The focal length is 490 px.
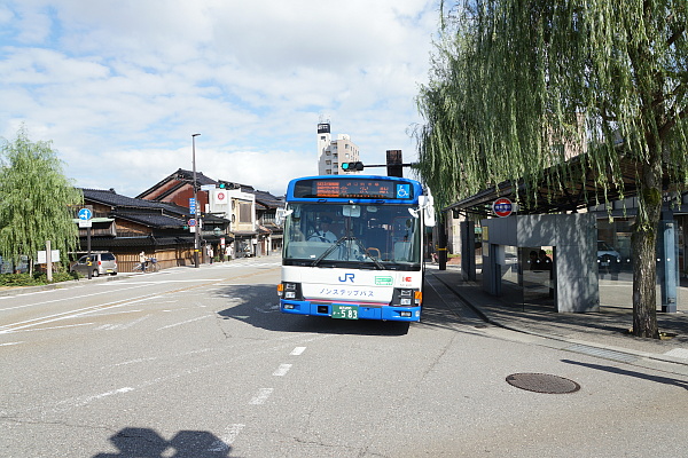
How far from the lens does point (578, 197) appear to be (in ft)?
45.9

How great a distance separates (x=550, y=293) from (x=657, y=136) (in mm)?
6062

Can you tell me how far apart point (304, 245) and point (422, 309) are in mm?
5537

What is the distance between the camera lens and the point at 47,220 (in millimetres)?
24594

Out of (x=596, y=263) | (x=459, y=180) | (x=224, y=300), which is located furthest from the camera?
(x=459, y=180)

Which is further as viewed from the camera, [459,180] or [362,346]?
[459,180]

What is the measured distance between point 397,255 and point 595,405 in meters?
4.07

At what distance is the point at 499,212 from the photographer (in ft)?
51.3

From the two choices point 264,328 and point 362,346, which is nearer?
point 362,346

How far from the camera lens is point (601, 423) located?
4.82 meters

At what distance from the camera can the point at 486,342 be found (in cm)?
879

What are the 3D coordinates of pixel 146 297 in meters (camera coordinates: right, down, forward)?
(-6.74, 2.33, 16.72)

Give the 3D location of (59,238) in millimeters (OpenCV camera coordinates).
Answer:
(-14580, 499, 25094)

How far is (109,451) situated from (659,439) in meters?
4.80

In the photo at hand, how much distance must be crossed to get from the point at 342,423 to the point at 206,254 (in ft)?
153

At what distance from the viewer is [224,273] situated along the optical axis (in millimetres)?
30688

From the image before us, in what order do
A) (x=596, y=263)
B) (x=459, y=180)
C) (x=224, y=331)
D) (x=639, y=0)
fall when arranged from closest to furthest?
(x=639, y=0) < (x=224, y=331) < (x=596, y=263) < (x=459, y=180)

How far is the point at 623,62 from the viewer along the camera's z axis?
747 centimetres

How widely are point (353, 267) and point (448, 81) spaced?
46.7 feet

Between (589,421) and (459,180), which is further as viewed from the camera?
(459,180)

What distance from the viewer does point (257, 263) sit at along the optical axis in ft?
146

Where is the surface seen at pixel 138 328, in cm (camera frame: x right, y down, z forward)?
(-429, 207, 1022)

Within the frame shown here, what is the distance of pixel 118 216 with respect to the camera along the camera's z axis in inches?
1535
